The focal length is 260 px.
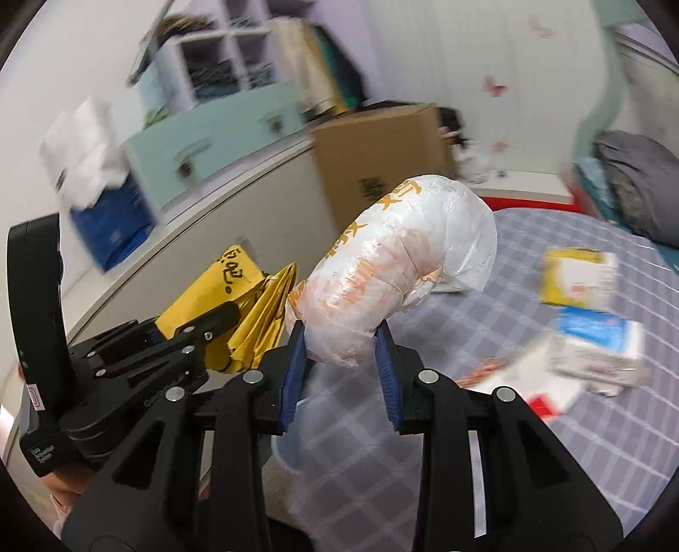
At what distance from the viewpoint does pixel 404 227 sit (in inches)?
4.18

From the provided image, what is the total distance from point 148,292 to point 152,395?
596mm

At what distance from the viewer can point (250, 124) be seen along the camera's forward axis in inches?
32.00

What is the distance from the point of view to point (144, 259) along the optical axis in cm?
50.4

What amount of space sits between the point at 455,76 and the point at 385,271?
1493 millimetres

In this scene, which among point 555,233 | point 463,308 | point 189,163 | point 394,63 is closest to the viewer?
point 463,308

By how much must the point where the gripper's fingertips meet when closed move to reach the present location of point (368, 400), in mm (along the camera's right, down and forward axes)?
(23, 86, 77)

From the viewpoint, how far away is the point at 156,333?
0.138 meters

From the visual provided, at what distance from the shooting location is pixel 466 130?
48.21 inches

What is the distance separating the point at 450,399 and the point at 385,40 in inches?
64.15

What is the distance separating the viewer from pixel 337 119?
98.3 cm

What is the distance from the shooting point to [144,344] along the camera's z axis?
0.443 feet

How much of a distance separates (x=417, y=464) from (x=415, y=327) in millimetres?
142

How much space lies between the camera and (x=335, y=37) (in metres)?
1.049

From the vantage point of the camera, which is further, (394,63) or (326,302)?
(394,63)

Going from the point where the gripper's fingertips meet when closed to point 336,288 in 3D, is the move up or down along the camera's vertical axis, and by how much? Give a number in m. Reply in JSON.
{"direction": "up", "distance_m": 0.026}

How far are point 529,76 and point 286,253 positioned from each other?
4.938ft

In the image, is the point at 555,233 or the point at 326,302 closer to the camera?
the point at 326,302

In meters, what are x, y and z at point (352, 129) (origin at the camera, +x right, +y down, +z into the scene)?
(0.040, -0.459, 0.836)

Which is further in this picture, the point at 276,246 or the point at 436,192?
the point at 276,246

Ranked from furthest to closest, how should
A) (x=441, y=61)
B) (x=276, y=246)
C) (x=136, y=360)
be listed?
1. (x=441, y=61)
2. (x=276, y=246)
3. (x=136, y=360)

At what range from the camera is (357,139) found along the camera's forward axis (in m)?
0.855

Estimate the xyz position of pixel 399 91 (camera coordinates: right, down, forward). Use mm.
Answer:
(332, -967, 1247)

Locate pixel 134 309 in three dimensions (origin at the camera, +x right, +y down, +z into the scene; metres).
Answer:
(-0.502, 0.118, 0.482)

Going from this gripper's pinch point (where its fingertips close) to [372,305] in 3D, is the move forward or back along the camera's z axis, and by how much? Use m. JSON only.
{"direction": "back", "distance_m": 0.026}

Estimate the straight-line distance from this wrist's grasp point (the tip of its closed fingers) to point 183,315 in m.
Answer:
0.101

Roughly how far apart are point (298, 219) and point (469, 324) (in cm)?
82.4
